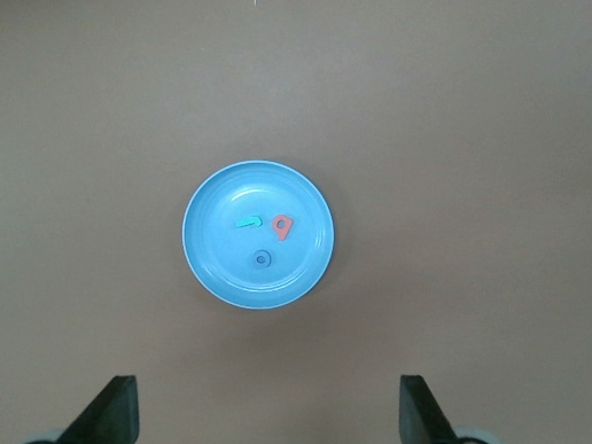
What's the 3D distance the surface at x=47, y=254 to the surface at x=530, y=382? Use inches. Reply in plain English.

My estimate is 27.8 in.

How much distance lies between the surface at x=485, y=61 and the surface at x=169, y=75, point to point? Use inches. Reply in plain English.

Roughly 16.3 in in a straight line.

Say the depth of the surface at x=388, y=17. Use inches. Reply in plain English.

That's 22.2 in.

